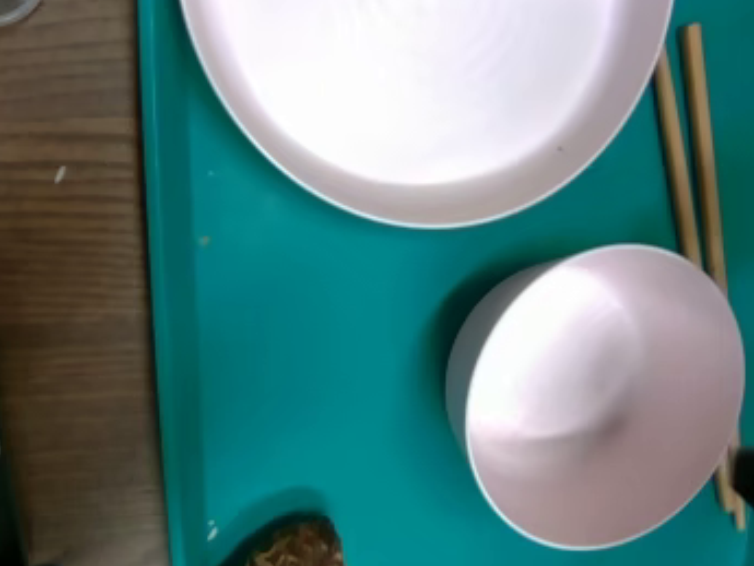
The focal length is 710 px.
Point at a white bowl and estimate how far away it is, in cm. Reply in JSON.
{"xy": [597, 359], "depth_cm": 32.1}
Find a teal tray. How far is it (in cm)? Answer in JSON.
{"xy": [315, 302], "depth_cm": 28.7}
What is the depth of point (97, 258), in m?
0.266
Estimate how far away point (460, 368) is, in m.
0.290
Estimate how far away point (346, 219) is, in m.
0.283
